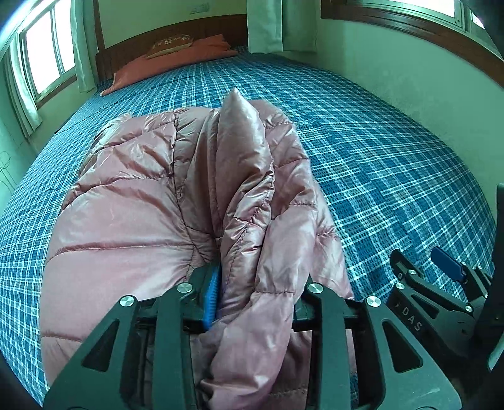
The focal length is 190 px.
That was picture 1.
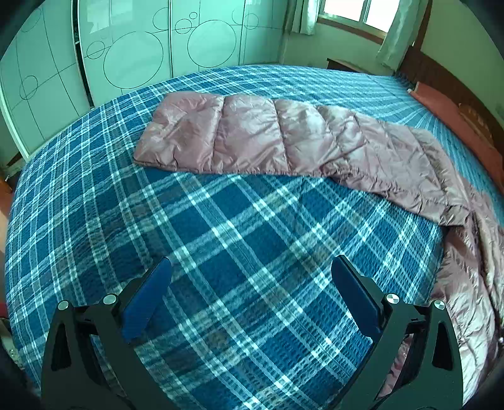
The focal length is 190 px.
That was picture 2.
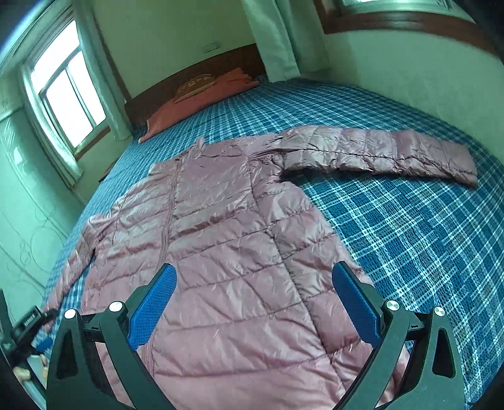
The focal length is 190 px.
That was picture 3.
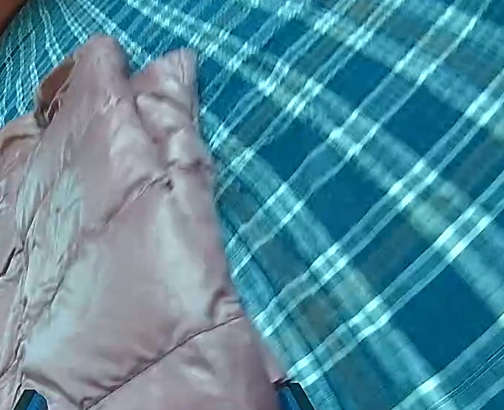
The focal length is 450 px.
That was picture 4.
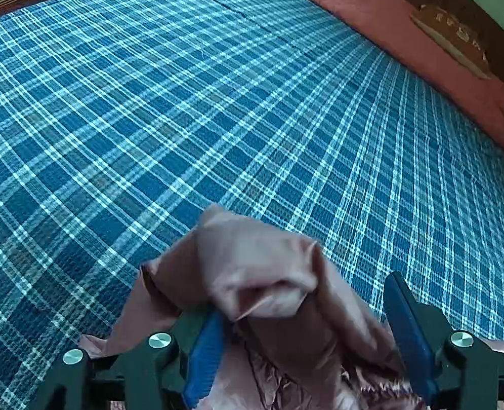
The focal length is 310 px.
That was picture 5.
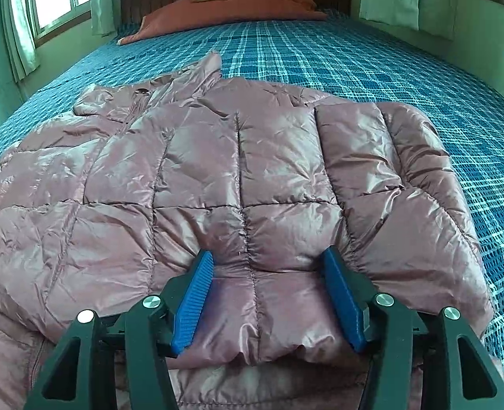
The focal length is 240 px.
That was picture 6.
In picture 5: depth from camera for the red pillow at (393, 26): 83.9 cm
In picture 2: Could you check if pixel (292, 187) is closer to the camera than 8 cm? no
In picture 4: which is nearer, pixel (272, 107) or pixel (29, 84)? pixel (272, 107)
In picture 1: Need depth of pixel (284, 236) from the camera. 10.2 cm
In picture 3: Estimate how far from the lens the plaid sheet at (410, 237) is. 18.3 cm
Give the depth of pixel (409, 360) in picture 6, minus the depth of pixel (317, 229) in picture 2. -9.4 cm
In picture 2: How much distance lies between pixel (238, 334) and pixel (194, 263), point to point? 5.2 cm
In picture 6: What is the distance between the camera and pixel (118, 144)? 16.9 cm
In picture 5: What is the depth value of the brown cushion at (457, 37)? 80.1 cm
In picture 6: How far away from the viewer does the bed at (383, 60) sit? 36.3 cm
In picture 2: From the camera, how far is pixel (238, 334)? 9.4 cm
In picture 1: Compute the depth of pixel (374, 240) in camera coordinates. 18.6 cm
